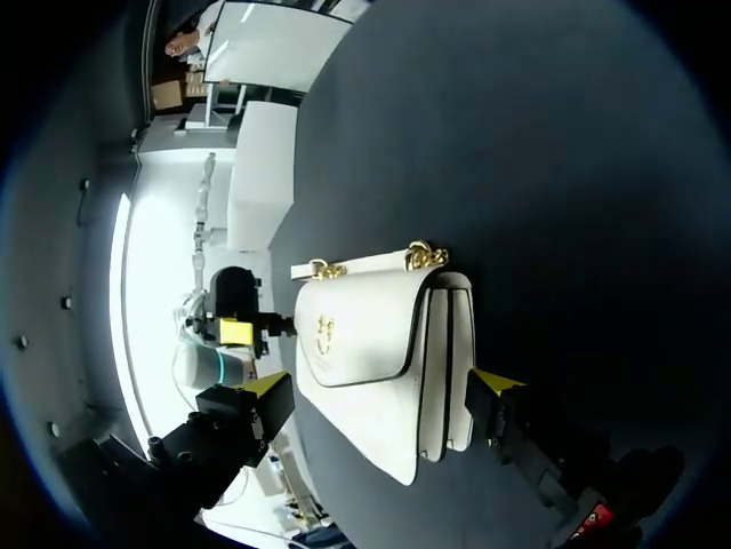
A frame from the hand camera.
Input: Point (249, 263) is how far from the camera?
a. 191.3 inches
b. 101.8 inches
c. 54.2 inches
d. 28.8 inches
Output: b
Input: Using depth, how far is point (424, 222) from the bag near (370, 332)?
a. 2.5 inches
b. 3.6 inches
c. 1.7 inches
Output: b
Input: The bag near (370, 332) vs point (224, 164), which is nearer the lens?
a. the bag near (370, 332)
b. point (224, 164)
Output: a
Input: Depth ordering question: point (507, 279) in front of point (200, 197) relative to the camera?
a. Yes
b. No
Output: a
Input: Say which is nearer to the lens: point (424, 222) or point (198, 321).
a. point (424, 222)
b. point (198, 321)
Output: a
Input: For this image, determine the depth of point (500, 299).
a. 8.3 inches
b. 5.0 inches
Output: b
